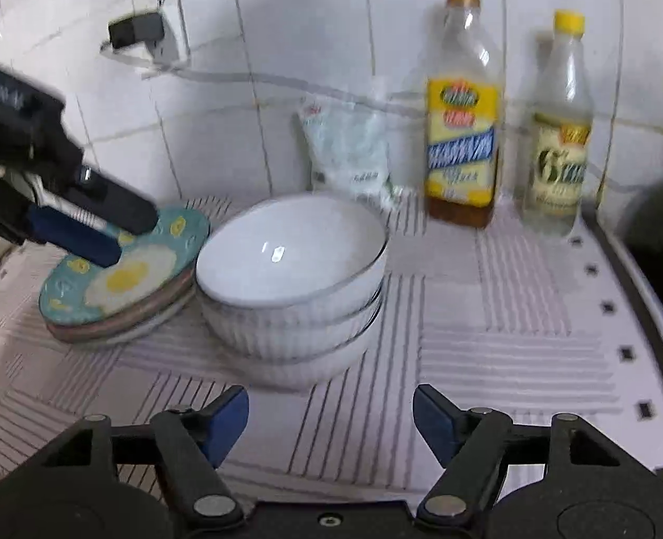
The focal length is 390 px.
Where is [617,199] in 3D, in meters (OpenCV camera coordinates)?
(0.381, -0.103, 0.415)

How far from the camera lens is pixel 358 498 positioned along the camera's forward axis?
19.5 cm

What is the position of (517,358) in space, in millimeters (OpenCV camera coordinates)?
(138, 63, 259)

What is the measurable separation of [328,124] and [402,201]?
0.13 metres

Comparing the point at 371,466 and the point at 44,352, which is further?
the point at 44,352

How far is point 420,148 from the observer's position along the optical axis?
452 mm

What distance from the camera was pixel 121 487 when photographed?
0.05 metres

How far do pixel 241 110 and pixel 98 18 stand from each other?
10.58 inches

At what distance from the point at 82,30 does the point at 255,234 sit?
1.528 feet

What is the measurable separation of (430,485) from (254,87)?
45.3 cm

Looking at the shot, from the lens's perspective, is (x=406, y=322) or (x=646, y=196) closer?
(x=406, y=322)

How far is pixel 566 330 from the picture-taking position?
0.27 m

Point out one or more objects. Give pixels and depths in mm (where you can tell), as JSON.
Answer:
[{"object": "striped mat", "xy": [517, 320], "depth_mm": 291}, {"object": "yellow-label bottle", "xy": [462, 115], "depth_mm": 342}, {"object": "clear bottle", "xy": [559, 131]}, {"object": "white bag", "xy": [349, 152], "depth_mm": 414}, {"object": "plates", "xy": [124, 283], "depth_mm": 353}, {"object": "white bowls", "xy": [292, 278], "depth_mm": 269}]

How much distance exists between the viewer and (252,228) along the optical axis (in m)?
0.27

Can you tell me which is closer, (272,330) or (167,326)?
(272,330)

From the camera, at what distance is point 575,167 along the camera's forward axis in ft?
1.08

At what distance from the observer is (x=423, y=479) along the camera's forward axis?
7.82 inches

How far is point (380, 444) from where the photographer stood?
22.2 cm
